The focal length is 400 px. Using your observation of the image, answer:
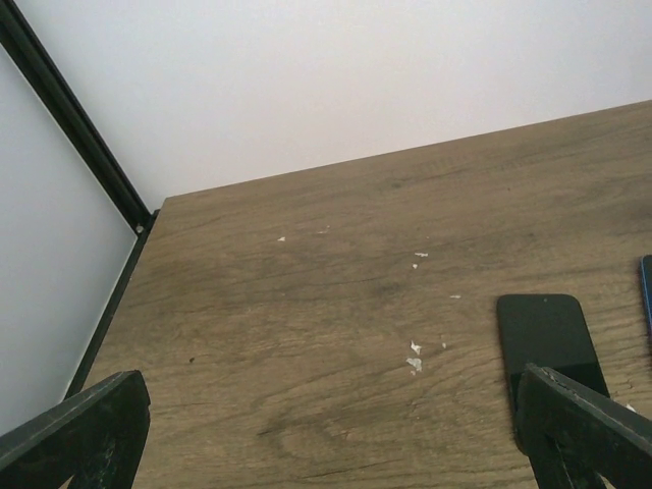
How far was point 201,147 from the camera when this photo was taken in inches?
24.36

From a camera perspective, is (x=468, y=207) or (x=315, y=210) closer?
(x=468, y=207)

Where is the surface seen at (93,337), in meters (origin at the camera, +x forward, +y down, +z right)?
(0.535, 0.121, -0.321)

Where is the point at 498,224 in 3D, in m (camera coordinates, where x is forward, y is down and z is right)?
(0.470, -0.028, 0.199)

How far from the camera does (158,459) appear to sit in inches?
13.62

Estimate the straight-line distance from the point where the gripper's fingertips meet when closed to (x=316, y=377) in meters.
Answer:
0.292

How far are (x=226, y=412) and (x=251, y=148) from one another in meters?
0.402

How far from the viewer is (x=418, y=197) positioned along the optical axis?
0.539 meters

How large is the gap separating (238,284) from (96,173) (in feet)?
1.042

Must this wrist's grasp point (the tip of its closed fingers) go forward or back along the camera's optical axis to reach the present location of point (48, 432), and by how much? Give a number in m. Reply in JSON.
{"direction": "back", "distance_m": 0.030}

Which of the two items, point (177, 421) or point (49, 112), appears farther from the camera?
point (49, 112)

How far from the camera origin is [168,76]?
1.785 feet

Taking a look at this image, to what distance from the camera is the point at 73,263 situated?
531 millimetres

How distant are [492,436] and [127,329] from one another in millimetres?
402

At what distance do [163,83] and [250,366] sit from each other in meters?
0.408

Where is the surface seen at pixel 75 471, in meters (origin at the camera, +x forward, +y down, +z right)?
(0.072, 0.040, -0.046)

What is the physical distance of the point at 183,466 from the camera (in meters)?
0.338

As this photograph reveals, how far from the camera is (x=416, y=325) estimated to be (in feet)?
1.290

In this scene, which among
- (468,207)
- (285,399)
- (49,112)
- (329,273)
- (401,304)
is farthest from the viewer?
(49,112)

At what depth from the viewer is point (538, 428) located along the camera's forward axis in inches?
3.40

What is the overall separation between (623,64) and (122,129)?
0.733 metres

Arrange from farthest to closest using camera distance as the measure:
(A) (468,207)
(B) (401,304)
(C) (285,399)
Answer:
(A) (468,207), (B) (401,304), (C) (285,399)

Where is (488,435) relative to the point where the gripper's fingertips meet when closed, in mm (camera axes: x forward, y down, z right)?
(212, 111, 122)

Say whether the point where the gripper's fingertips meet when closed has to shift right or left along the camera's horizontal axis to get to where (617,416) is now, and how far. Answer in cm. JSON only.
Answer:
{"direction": "right", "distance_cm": 4.8}

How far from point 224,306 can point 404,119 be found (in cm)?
37.8

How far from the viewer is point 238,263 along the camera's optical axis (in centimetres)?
51.5

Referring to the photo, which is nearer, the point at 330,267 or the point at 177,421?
the point at 177,421
